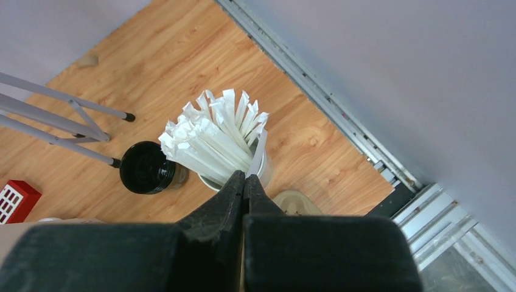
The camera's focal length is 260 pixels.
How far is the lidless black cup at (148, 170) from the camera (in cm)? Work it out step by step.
True size: about 9.6 cm
Edge pixels: (126, 151), (167, 187)
Size in the image = sqrt((167 - 126)^2 + (187 - 151)^2) = 55 px
Depth = focal length * true size / size in the image = 260 * 9.6 / 55 = 45.4 cm
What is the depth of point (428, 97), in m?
0.34
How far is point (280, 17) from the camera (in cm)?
53.3
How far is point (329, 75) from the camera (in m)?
0.53
